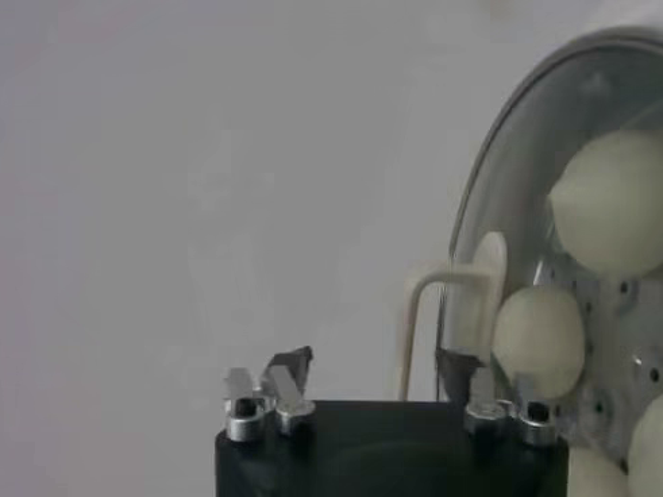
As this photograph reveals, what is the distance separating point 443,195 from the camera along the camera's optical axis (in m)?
0.521

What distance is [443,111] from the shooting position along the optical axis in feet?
1.680

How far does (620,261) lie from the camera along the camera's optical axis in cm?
22.5

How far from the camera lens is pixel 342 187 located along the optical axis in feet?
1.699

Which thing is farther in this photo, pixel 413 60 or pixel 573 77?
pixel 413 60

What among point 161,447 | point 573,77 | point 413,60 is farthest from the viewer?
point 161,447

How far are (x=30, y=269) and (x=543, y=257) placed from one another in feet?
1.775

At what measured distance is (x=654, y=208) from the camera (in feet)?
0.676

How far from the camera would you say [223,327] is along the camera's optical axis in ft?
1.749

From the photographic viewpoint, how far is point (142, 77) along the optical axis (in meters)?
0.503

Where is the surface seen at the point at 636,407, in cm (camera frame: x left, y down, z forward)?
(-15.9, 8.2, 21.8)

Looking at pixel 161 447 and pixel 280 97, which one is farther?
pixel 161 447

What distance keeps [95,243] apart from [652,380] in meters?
0.534

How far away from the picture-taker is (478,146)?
0.517m

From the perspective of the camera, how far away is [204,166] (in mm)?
512

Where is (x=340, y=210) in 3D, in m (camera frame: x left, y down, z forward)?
(-0.012, -0.045, 0.521)

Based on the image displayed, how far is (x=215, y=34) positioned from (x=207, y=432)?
18.28 inches

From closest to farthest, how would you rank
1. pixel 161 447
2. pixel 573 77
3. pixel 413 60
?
pixel 573 77, pixel 413 60, pixel 161 447

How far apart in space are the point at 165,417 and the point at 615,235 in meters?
0.520

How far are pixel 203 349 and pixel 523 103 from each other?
1.455 feet

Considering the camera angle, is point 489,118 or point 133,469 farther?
point 133,469

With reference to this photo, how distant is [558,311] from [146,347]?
0.455m

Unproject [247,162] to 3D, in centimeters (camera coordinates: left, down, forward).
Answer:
(9.4, -9.7, 51.3)
